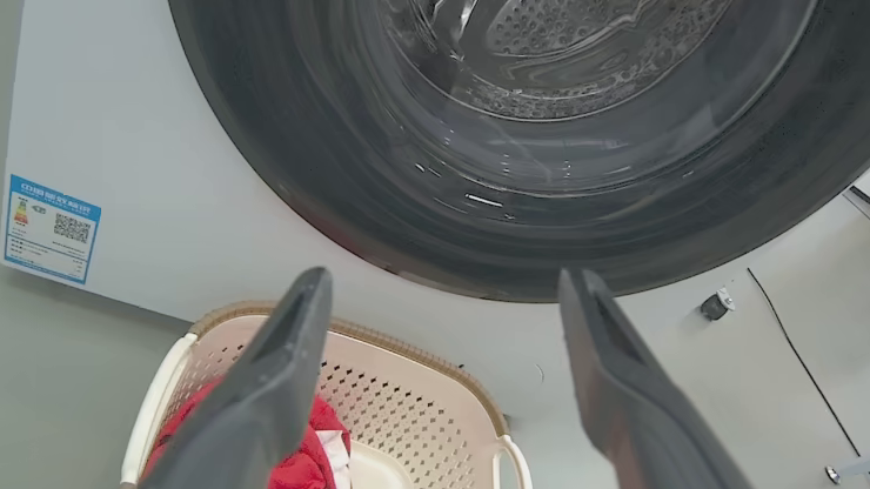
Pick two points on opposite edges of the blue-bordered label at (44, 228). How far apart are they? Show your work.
Actual size ≈ 7.6 cm
Opposite edges: (6, 217), (93, 243)
Apparent size = √((93 - 6)² + (243 - 217)²) = 91 px
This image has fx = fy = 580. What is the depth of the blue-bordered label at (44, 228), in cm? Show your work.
Depth = focal length · actual size / apparent size = 580 · 7.6 / 91 = 48.4 cm
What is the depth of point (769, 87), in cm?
40.2
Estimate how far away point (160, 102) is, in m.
0.416
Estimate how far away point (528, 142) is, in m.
0.464
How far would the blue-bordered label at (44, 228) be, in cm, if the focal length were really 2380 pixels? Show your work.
Depth = focal length · actual size / apparent size = 2380 · 7.6 / 91 = 198.8 cm
